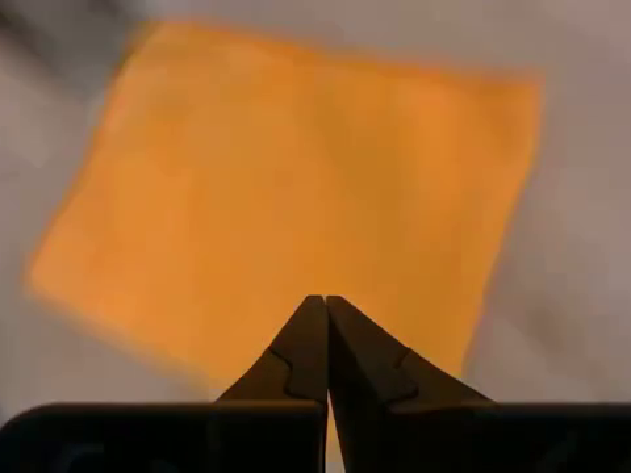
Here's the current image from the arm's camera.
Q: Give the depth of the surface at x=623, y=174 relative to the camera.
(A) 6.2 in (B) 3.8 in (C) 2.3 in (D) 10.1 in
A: (A)
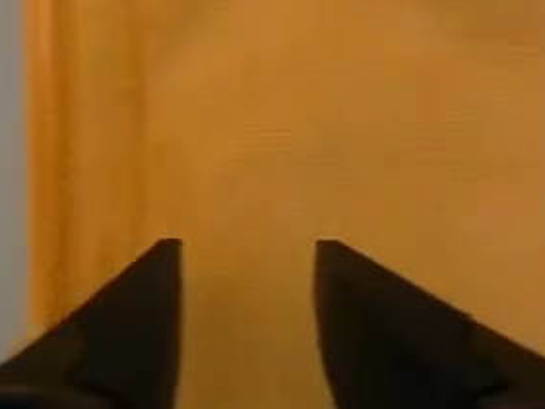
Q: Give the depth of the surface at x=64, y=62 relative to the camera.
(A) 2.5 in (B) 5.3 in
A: (B)
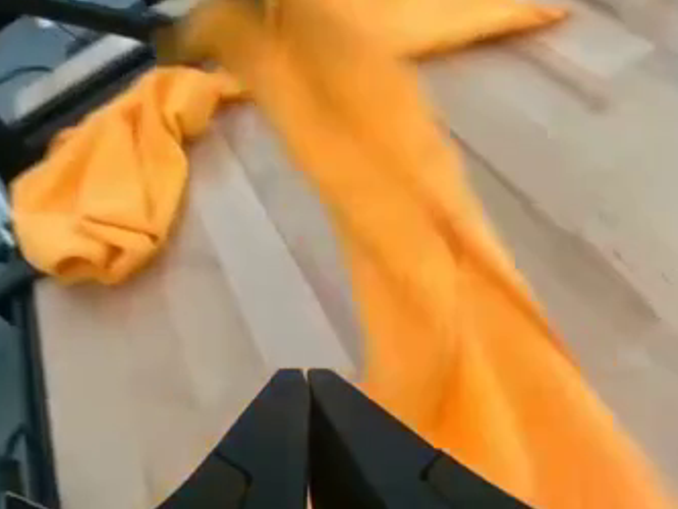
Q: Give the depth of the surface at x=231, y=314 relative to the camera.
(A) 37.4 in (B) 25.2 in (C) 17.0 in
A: (C)
